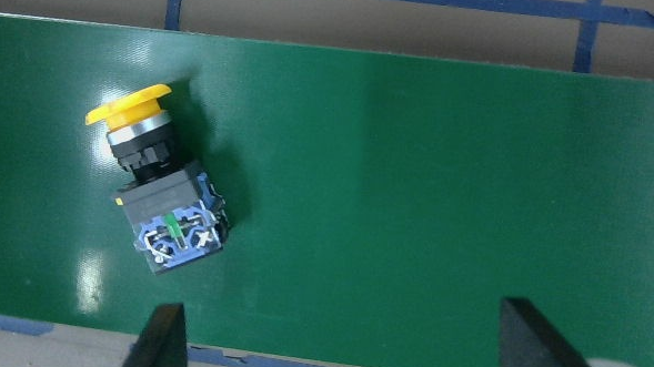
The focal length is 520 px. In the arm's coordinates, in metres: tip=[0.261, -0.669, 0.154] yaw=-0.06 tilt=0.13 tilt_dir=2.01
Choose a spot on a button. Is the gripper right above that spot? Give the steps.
Button: pixel (156, 181)
Where the gripper would land: (338, 246)
Offset right in the picture ≈ -0.080 m
Offset up in the picture ≈ 0.035 m
Picture right, in the arm's axes = (cos(yaw), sin(yaw)) = (cos(-0.06), sin(-0.06)) = (0.998, -0.060)
Picture up, in the arm's axes = (-sin(yaw), cos(yaw)) = (0.060, 0.998)
Move = offset right × picture right + offset up × picture up = -0.080 × (0.998, -0.060) + 0.035 × (0.060, 0.998) = (-0.078, 0.040) m
Goal = tip + move = (0.261, -0.669) + (-0.078, 0.040) = (0.183, -0.629) m
Length of the move = √((-0.078)² + 0.040²) = 0.088 m
Lined up (within 0.02 m)? 0.088 ≥ 0.02, so no
